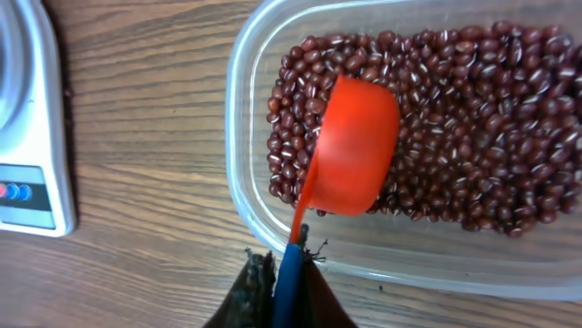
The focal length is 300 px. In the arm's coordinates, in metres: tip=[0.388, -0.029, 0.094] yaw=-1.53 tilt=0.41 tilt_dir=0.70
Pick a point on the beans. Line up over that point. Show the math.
Beans: at (473, 118)
Spot straight below the gripper: (329, 200)
Offset right in the picture ≈ 0.071 m
Offset up in the picture ≈ 0.050 m
Picture right, in the arm's axes = (cos(yaw), sin(yaw)) = (cos(-1.53), sin(-1.53)) = (0.041, -0.999)
Picture up, in the arm's axes = (-sin(yaw), cos(yaw)) = (0.999, 0.041)
Move = offset right * picture right + offset up * picture up = 0.071 * (0.041, -0.999) + 0.050 * (0.999, 0.041) = (0.053, -0.069) m
Target = tip + move = (0.388, -0.029) + (0.053, -0.069) = (0.441, -0.098) m
Length of the move = sqrt(0.053^2 + (-0.069)^2) = 0.087 m
Lined up to begin with (within 0.02 m)? 0.087 >= 0.02, so no
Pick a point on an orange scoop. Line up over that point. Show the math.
Orange scoop: at (354, 145)
Spot straight below the gripper: (329, 200)
Offset right in the picture ≈ 0.019 m
Offset up in the picture ≈ 0.039 m
Picture right, in the arm's axes = (cos(yaw), sin(yaw)) = (cos(-1.53), sin(-1.53)) = (0.041, -0.999)
Picture up, in the arm's axes = (-sin(yaw), cos(yaw)) = (0.999, 0.041)
Move = offset right * picture right + offset up * picture up = 0.019 * (0.041, -0.999) + 0.039 * (0.999, 0.041) = (0.040, -0.017) m
Target = tip + move = (0.388, -0.029) + (0.040, -0.017) = (0.428, -0.046) m
Length of the move = sqrt(0.040^2 + (-0.017)^2) = 0.043 m
Lined up to begin with (within 0.02 m)? 0.043 >= 0.02, so no
